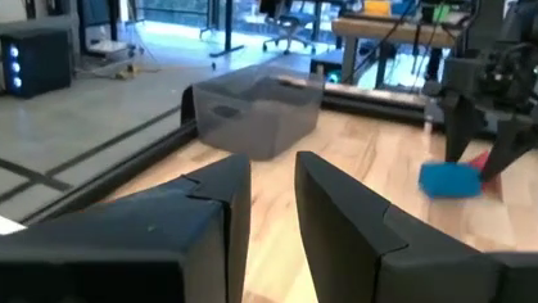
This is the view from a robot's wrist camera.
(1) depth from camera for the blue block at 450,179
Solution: 19.3 in
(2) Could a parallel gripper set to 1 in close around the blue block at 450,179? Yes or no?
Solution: no
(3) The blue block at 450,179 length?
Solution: 2.7 in
